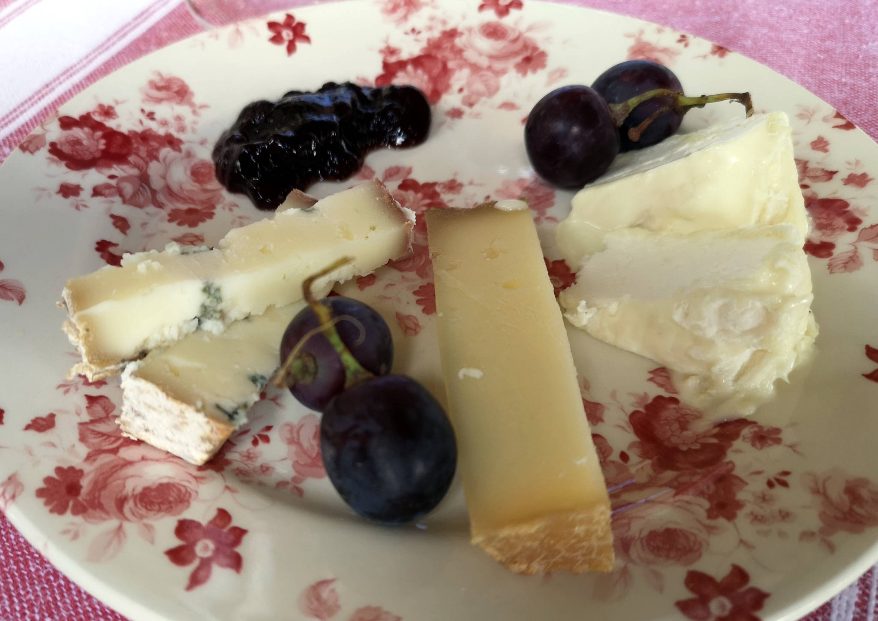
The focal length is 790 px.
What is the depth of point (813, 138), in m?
0.202
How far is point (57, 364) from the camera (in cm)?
15.6
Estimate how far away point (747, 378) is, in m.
0.161
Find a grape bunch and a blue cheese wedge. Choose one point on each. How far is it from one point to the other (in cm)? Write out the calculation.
Grape bunch: at (367, 409), depth ≈ 13.2 cm
Blue cheese wedge: at (227, 276), depth ≈ 16.4 cm
Offset across the image ≈ 4.0 cm
Depth offset = 16.4 - 13.2 = 3.2 cm
Distance = √(offset across the image² + depth offset²) = √(4.0² + 3.2²) = 5.1 cm
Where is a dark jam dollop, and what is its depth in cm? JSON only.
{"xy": [315, 138], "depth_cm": 20.3}
